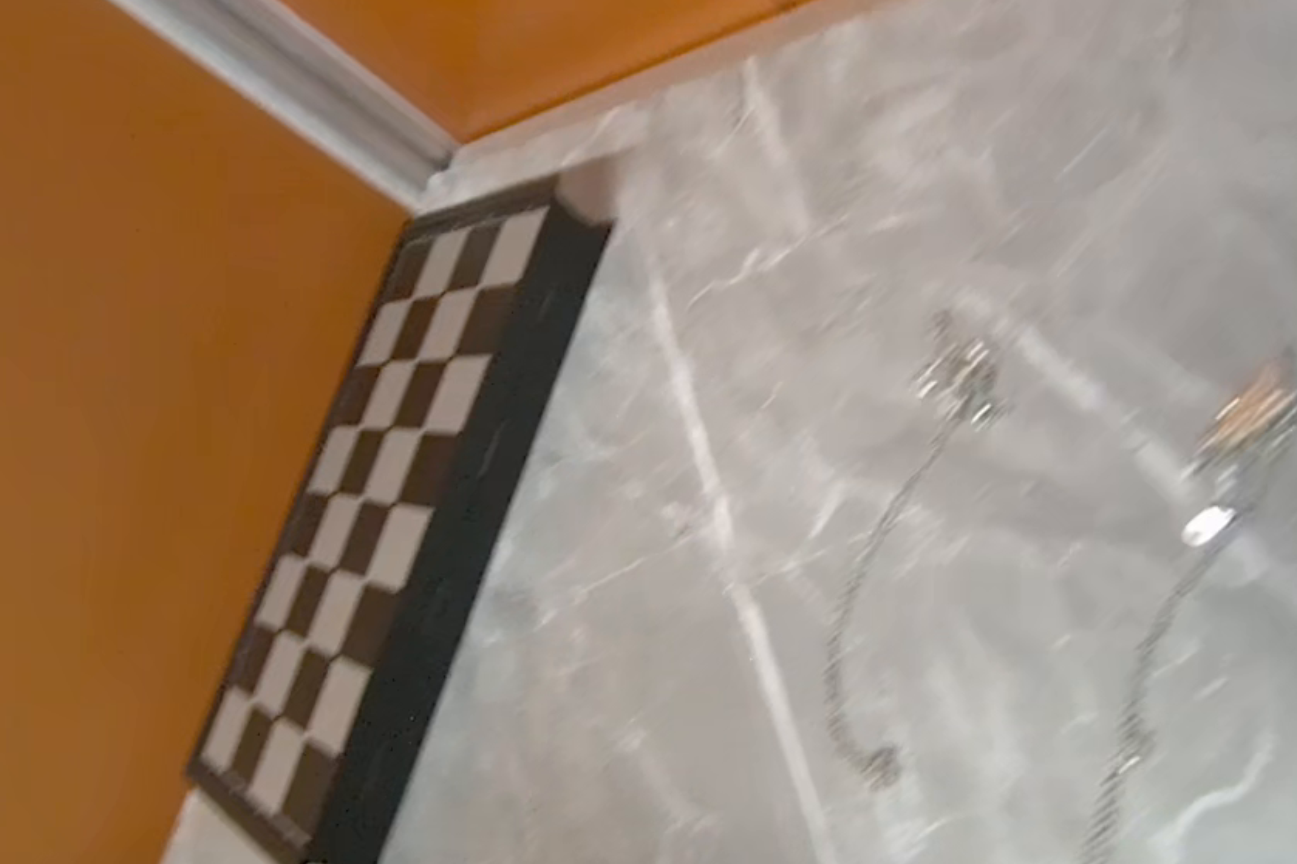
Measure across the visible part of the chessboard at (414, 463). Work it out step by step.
Actual size ≈ 31.1 cm
Edges: (270, 853), (516, 189)
Apparent size = √((516 − 270)² + (853 − 189)²) = 708 px
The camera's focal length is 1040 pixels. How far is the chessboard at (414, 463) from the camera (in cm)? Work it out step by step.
Distance = focal length × actual size / apparent size = 1040 × 31.1 / 708 = 45.7 cm
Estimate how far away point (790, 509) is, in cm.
35.6
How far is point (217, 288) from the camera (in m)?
0.68
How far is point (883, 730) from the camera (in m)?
0.30
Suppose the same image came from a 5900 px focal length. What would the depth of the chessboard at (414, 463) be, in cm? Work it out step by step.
Distance = focal length × actual size / apparent size = 5900 × 31.1 / 708 = 259.2 cm
